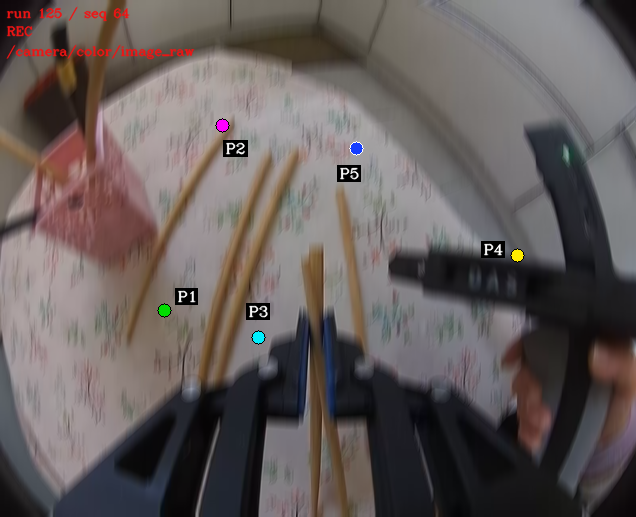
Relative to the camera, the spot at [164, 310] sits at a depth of 6.6 inches.
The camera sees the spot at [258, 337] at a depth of 6.9 inches.
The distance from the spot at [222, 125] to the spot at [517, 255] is 32.4 inches.
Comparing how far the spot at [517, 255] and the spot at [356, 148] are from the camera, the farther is the spot at [517, 255].
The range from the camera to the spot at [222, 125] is 9.0 inches.
